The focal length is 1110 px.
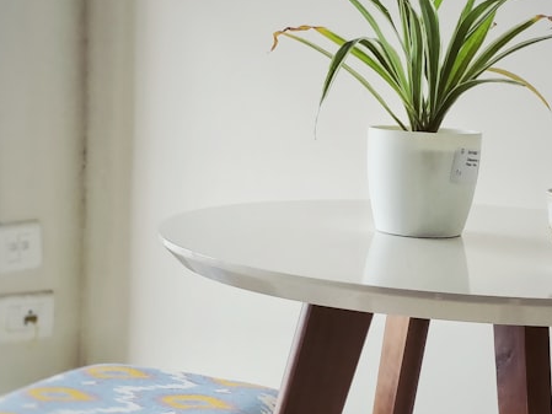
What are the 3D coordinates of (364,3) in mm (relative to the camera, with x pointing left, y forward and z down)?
(-127, 1640, -294)

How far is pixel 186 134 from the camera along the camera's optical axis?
6.46 ft

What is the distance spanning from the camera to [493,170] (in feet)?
4.90

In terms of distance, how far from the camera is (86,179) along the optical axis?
86.3 inches

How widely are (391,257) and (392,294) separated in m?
0.15

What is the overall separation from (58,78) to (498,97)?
97 centimetres

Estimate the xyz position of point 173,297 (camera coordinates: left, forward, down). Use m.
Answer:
(0.19, 2.01, 0.17)

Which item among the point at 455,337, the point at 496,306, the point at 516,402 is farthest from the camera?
the point at 455,337

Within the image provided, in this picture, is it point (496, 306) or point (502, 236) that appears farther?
point (502, 236)

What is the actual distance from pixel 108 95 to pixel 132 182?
0.58 ft

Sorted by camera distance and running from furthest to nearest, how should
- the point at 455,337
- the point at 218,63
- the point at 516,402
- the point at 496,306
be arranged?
the point at 218,63, the point at 455,337, the point at 516,402, the point at 496,306

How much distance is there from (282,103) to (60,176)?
0.58m

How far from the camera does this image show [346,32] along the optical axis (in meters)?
1.67

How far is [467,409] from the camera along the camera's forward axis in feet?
5.02

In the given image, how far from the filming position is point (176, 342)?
2010 mm

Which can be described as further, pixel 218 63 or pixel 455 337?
pixel 218 63

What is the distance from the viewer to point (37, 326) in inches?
84.6

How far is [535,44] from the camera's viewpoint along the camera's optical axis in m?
1.45

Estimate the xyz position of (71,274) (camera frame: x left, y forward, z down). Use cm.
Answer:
(41, 220, 13)

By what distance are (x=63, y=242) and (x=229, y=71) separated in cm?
54

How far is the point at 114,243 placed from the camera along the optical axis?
2140mm

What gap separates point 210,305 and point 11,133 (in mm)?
509

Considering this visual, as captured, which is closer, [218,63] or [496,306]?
[496,306]
